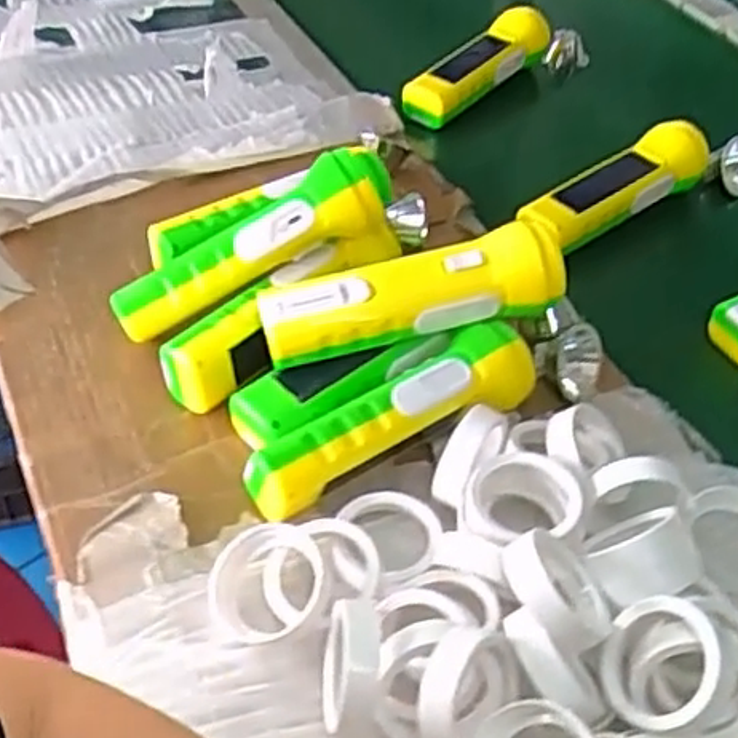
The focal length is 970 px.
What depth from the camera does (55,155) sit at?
0.681 metres

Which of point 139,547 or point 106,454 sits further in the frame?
point 106,454

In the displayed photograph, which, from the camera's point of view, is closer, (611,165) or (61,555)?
(61,555)

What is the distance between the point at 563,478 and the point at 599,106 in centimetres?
63.6

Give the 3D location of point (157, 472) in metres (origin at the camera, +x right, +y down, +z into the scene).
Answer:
(-0.109, 0.053, 0.497)

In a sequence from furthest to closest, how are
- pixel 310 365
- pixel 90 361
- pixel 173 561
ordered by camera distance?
pixel 90 361
pixel 310 365
pixel 173 561

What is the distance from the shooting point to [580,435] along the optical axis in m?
0.488

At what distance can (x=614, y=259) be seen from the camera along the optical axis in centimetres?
64.2

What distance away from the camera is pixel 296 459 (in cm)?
45.8

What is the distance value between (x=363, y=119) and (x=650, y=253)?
0.223 metres

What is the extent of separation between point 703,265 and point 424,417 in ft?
0.908

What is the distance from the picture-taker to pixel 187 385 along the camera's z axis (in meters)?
0.513

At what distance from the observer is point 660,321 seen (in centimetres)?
62.8

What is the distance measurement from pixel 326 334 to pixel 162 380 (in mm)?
107

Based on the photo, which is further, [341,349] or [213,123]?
[213,123]

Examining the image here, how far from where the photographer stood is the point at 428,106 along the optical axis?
0.702 metres

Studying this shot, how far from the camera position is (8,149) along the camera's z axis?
2.268 feet

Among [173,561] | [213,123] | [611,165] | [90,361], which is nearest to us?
[173,561]

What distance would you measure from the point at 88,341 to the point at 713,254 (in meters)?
0.419

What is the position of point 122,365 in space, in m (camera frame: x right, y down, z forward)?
(-0.143, -0.002, 0.560)

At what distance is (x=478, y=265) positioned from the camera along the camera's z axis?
1.624 feet

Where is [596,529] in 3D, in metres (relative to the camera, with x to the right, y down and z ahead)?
(0.108, 0.076, 0.460)

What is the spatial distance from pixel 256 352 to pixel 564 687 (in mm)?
243
